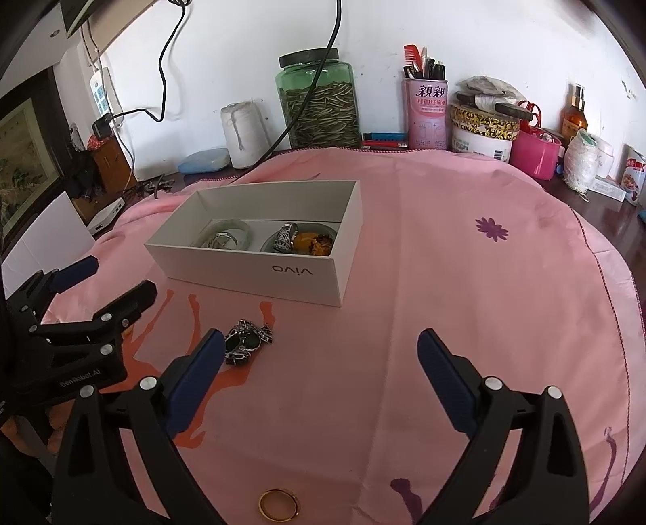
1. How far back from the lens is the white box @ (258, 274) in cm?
16.5
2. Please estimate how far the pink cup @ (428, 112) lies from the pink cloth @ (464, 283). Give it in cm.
24.9
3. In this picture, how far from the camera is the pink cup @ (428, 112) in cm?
26.8
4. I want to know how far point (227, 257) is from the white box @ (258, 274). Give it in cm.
2.5
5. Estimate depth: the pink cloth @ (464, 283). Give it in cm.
15.9
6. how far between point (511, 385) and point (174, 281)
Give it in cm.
28.8
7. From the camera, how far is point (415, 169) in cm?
28.0
